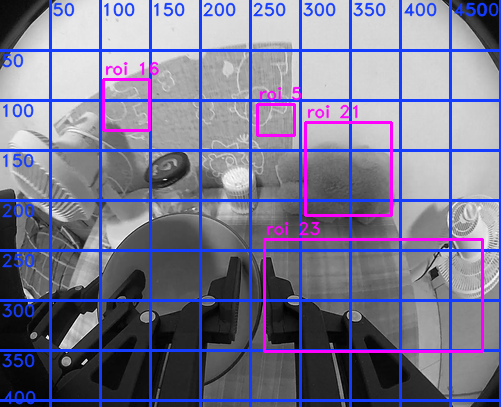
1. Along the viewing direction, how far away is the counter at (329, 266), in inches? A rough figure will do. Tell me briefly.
11in.
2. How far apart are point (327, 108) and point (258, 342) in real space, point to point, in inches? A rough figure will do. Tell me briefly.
Somewhere around 14in.
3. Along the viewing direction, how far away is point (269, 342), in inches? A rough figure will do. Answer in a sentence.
It's about 9in away.
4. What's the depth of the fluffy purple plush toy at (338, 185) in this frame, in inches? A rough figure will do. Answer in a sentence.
It's about 11in away.
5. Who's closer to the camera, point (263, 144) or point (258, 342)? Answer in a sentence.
Point (258, 342) is closest.
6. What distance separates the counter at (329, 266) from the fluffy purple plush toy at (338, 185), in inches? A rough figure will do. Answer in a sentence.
I'd say 5in.
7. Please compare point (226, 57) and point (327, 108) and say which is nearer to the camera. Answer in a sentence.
Point (226, 57) is closer to the camera.
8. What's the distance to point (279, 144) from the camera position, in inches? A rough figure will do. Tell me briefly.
Roughly 13in.
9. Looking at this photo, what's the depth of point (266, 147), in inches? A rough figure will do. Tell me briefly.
Looks like 13in.
